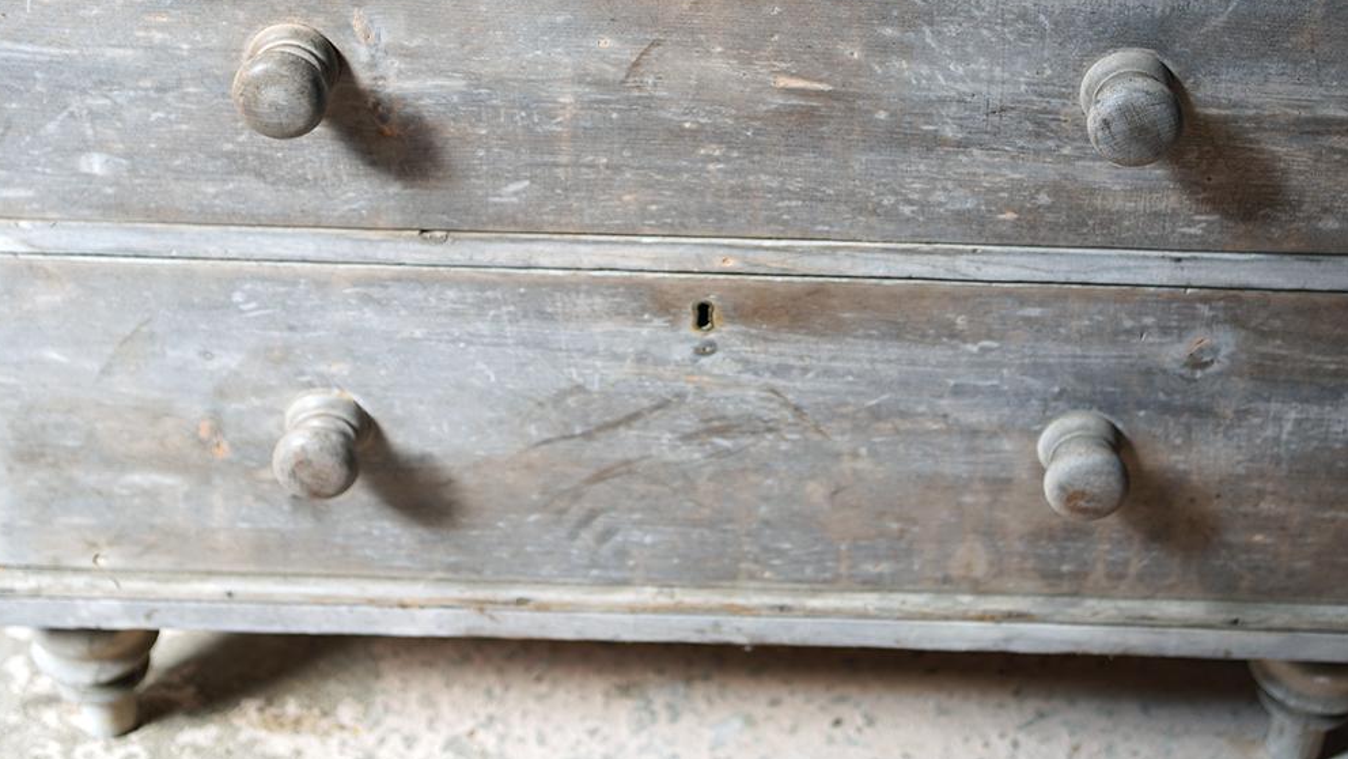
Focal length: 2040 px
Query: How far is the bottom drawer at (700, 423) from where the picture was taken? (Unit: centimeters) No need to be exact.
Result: Around 122 cm.
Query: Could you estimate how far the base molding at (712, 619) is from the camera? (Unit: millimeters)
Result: Approximately 1256 mm.
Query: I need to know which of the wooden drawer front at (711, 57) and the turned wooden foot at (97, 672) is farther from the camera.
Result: My answer is the turned wooden foot.
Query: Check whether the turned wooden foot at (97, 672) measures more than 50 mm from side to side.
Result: Yes.
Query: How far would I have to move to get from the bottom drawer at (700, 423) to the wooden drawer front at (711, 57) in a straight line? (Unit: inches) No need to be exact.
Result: Straight line: 9 in.
